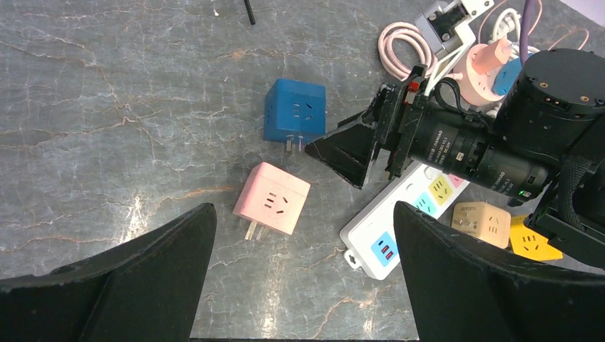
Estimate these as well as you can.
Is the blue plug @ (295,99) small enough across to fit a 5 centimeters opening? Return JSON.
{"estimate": false}

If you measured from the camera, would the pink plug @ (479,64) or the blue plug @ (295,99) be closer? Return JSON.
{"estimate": "blue plug"}

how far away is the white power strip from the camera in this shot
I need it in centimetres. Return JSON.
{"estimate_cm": 43.1}

